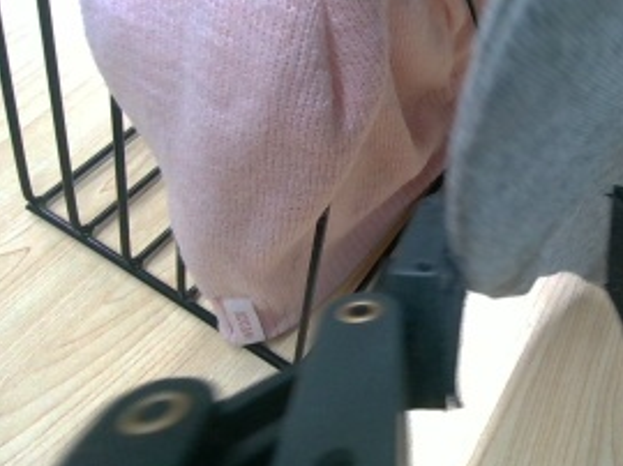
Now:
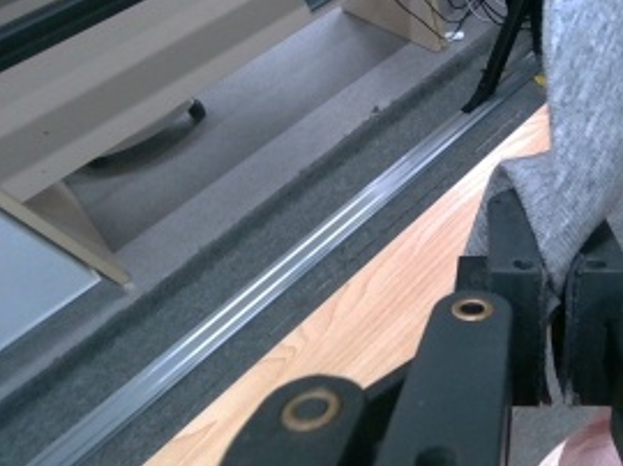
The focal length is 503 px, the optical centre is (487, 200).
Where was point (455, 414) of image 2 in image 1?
on the gripper
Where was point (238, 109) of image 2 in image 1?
out of view
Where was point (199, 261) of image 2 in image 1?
out of view
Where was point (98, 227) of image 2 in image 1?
out of view
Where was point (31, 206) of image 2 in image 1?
out of view
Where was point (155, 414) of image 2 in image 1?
out of view
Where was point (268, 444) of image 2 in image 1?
on the gripper
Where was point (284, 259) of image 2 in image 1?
out of view
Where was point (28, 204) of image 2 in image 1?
out of view
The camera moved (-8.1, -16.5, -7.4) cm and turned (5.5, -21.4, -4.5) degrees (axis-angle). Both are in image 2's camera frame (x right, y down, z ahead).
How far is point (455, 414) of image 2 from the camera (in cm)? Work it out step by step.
Same point in image 1: it moves with the camera, so can't triangulate
Estimated depth ≈ 5.4 cm
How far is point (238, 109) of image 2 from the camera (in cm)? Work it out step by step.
Same point in image 1: out of view, so can't triangulate
Estimated depth ≈ 166.6 cm
